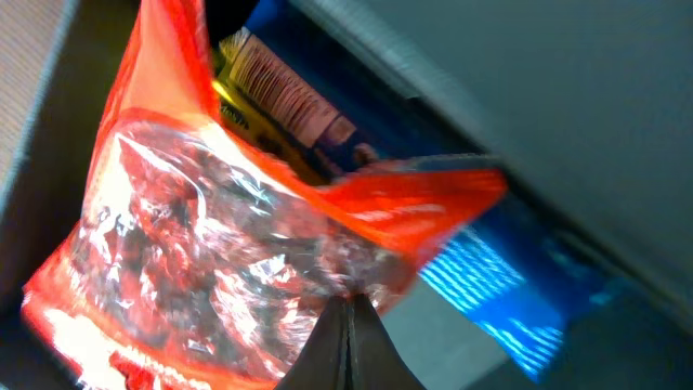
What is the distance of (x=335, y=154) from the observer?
0.11 meters

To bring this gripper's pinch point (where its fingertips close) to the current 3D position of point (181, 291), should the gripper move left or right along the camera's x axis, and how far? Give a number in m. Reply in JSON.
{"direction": "left", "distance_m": 0.051}

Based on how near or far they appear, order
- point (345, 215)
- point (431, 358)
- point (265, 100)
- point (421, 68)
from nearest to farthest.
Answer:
point (345, 215) < point (265, 100) < point (421, 68) < point (431, 358)

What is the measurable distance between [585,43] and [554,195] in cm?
5.6

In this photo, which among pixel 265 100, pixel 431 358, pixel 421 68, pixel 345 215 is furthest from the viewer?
pixel 431 358

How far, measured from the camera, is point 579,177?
136 mm

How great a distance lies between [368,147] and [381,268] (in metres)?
0.04

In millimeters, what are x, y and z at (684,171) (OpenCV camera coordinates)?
(126, -8, 129)

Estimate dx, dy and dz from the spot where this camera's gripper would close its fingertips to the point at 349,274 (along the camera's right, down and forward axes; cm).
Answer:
(0.2, -1.2, 0.2)

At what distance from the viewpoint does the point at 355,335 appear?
7.2 cm

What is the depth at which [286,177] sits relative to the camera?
0.09 metres

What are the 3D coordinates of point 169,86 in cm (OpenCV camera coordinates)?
(-4.5, -2.8, 9.1)

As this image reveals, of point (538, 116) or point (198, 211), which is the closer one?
point (198, 211)

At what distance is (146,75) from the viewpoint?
0.301 feet

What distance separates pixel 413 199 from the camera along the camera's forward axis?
0.10 meters

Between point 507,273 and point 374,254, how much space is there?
2.08 inches

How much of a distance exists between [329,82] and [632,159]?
4.64 inches

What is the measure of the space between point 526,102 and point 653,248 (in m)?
0.08

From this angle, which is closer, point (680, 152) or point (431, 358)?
point (680, 152)

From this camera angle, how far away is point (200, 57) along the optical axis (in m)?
0.09

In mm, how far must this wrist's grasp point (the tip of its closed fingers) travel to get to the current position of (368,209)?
31

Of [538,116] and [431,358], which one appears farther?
[431,358]

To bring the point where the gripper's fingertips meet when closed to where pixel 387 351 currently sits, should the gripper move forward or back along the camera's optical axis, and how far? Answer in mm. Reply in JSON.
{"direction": "back", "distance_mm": 29}

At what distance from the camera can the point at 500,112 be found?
135 millimetres

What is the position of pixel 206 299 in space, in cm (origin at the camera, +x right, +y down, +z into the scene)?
(-4.3, 3.3, 10.9)

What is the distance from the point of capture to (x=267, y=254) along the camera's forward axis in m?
0.10

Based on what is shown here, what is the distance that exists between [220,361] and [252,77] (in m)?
0.09
